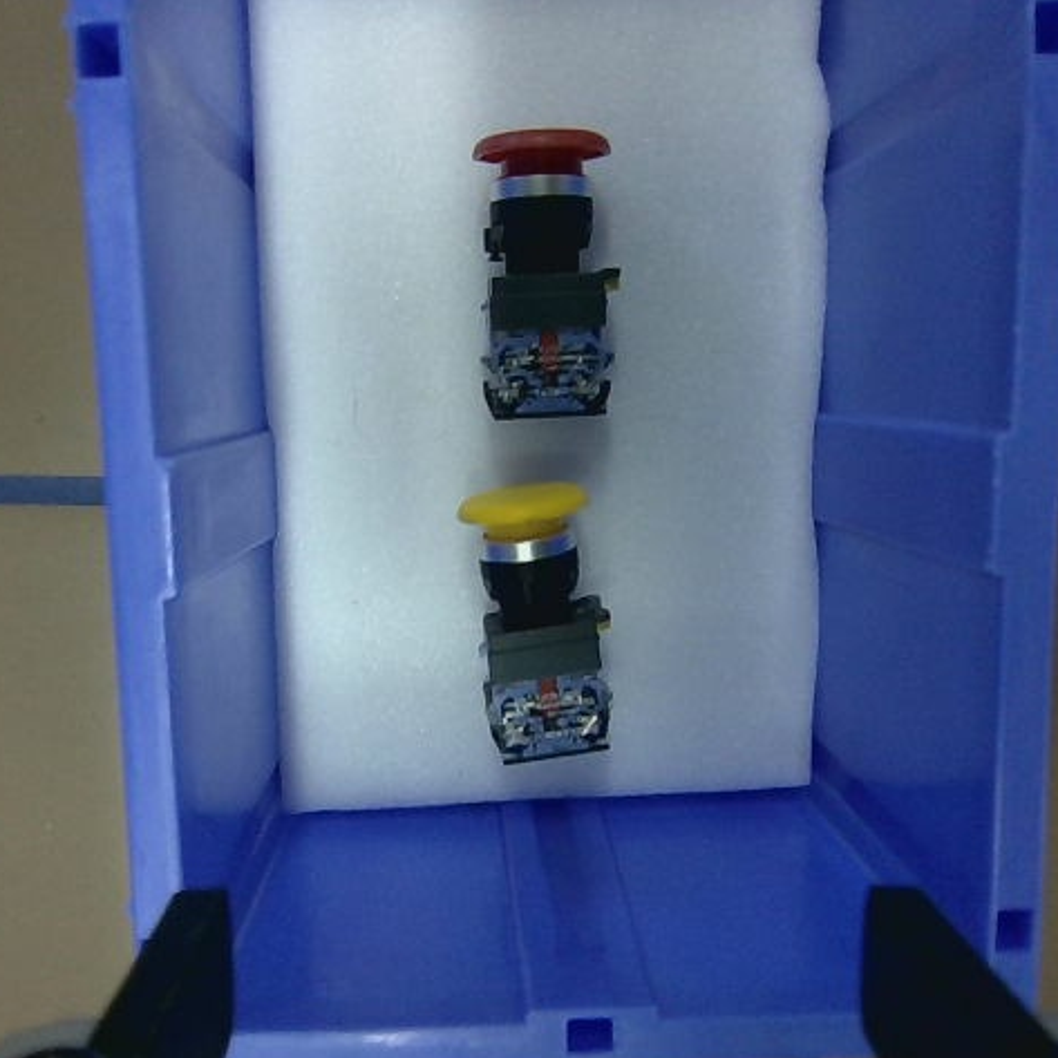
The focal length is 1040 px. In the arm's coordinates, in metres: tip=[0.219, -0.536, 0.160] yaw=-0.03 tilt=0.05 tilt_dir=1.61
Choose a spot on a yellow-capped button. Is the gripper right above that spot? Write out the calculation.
Yellow-capped button: at (526, 511)
Spot straight below the gripper: (527, 723)
Gap right in the picture ≈ 0.001 m
Gap up in the picture ≈ 0.056 m
Picture right, in the arm's axes = (cos(yaw), sin(yaw)) = (cos(-0.03), sin(-0.03)) = (1.000, -0.030)
Picture up, in the arm's axes = (-sin(yaw), cos(yaw)) = (0.030, 1.000)
Move = gap right × picture right + gap up × picture up = 0.001 × (1.000, -0.030) + 0.056 × (0.030, 1.000) = (0.003, 0.056) m
New position = tip + move = (0.219, -0.536) + (0.003, 0.056) = (0.222, -0.480) m
Length of the move = √(0.003² + 0.056²) = 0.056 m
Lined up (within 0.02 m)? 0.056 ≥ 0.02, so no
